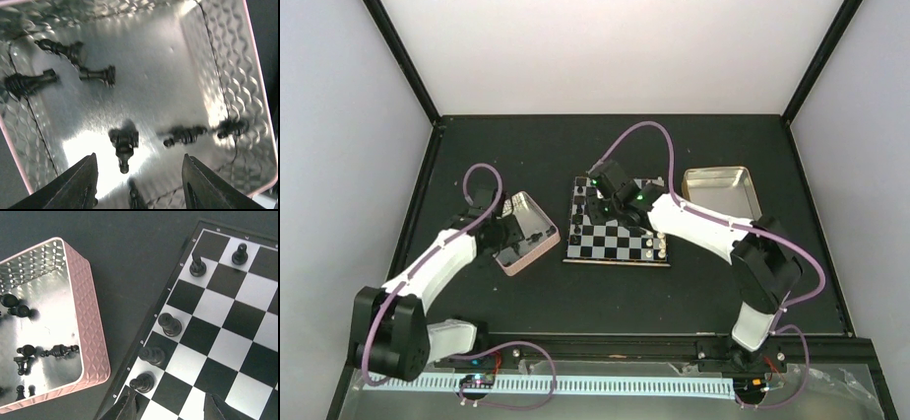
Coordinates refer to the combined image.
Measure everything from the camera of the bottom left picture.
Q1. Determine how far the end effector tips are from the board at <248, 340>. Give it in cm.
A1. 12.6

